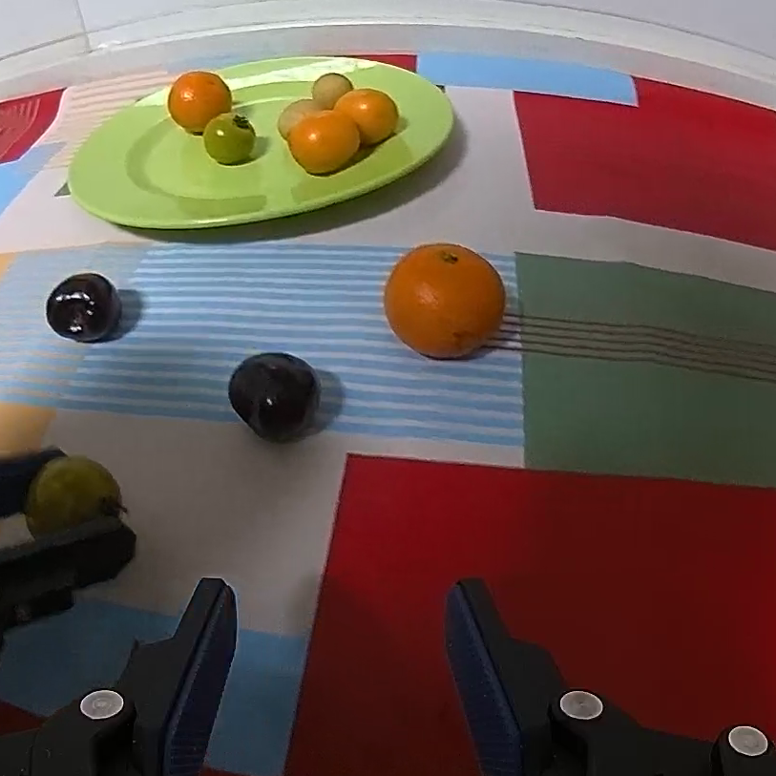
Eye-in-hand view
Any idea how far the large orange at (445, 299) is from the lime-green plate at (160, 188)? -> Somewhere around 185 millimeters.
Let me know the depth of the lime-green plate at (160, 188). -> It's about 282 millimeters away.
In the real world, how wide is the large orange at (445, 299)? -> Just about 41 millimeters.
